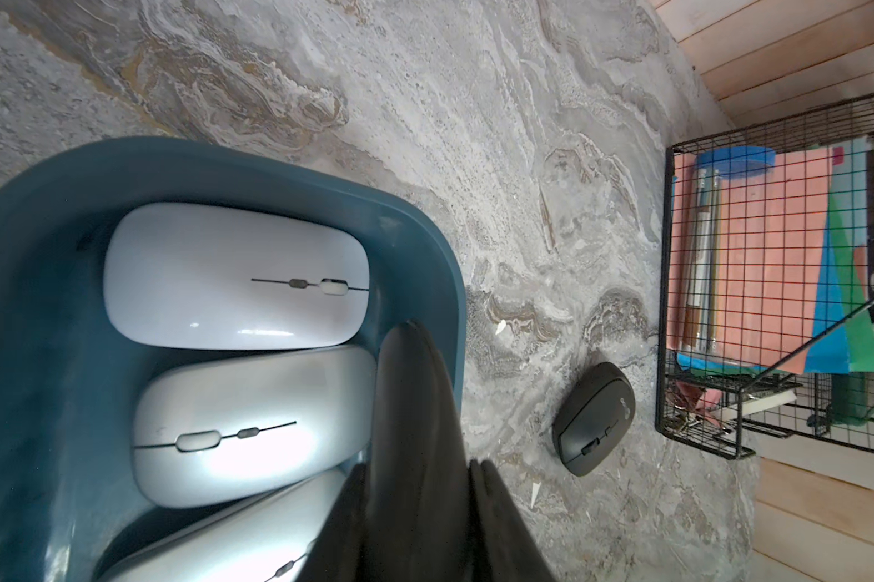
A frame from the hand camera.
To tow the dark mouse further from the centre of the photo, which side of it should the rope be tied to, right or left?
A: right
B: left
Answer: A
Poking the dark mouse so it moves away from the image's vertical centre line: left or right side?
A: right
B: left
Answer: B
